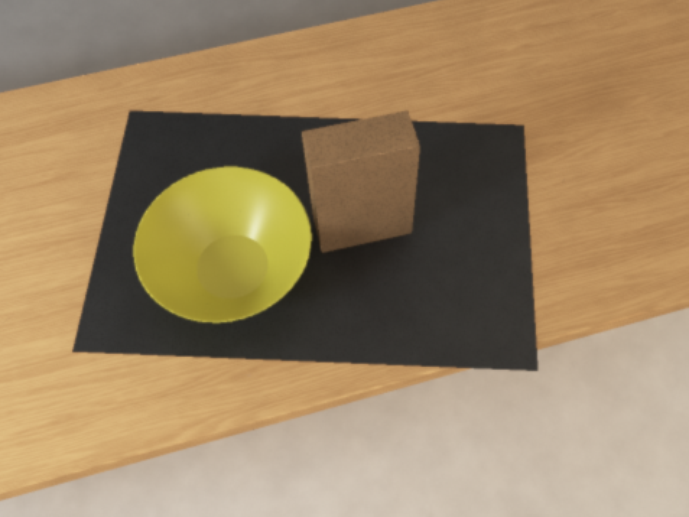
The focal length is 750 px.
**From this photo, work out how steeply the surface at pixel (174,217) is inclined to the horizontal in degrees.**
50

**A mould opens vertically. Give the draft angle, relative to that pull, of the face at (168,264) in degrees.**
43

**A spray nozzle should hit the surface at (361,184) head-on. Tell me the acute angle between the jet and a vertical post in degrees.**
90

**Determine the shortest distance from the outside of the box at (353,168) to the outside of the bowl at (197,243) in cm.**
0.9

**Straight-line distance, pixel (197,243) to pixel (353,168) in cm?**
23.6

